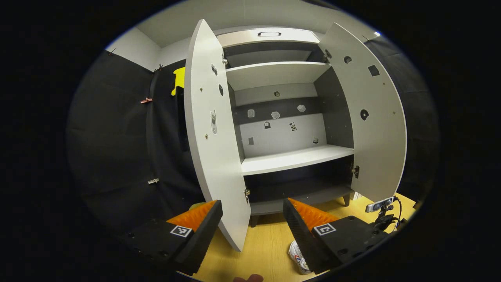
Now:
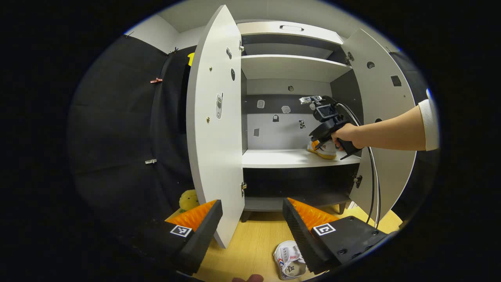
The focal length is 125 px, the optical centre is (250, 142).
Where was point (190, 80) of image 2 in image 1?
[186, 102]
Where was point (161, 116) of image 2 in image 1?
[156, 135]
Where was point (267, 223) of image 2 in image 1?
[276, 224]
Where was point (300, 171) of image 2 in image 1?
[298, 171]
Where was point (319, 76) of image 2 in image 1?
[302, 77]
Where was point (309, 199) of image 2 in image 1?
[312, 196]
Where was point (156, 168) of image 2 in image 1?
[159, 187]
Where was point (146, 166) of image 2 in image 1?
[150, 186]
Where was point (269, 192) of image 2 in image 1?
[272, 196]
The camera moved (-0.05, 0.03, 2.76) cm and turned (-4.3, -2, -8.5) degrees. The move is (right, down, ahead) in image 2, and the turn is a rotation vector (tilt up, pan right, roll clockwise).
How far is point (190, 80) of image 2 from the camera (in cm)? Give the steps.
Same point in image 1: (186, 102)
Lens distortion: too large to triangulate
Depth by eye ≈ 13.5 cm
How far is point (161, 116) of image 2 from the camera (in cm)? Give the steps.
Same point in image 1: (156, 135)
Lens distortion: too large to triangulate
Depth by eye ≈ 76.0 cm
